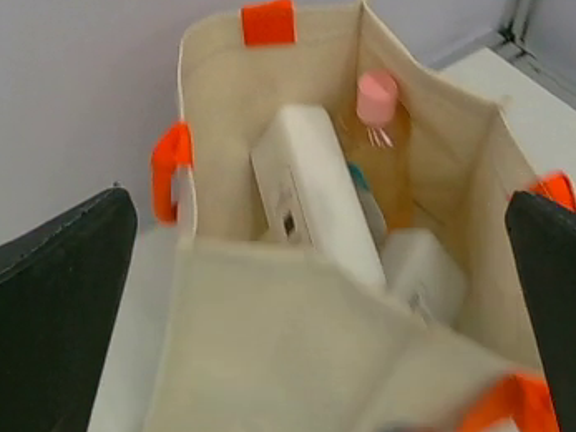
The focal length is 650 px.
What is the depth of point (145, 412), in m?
0.522
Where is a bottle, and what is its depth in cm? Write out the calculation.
Position in the image: (375, 125)
Opposite edges: (344, 151), (409, 149)
Apparent span = sqrt((409 - 344)^2 + (151 - 149)^2) = 65 px
True span ≈ 5.6 cm
Distance from the camera = focal length * true span / apparent span = 650 * 5.6 / 65 = 56.0 cm
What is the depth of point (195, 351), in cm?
41.1
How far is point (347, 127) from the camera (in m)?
0.546
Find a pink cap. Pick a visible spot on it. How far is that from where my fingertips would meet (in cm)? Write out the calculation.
Where the fingertips would meet: pixel (324, 211), depth ≈ 14.9 cm
Pink cap: pixel (375, 92), depth ≈ 50.4 cm
Ahead = object depth - fingertip depth = 50.4 - 14.9 = 35.5 cm
Right of the fingertips ≈ 3.5 cm
Down from the fingertips ≈ -4.7 cm
Straight-line distance = sqrt(ahead^2 + right^2 + down^2) = sqrt(35.5^2 + 3.5^2 + (-4.7)^2) = 36.0 cm
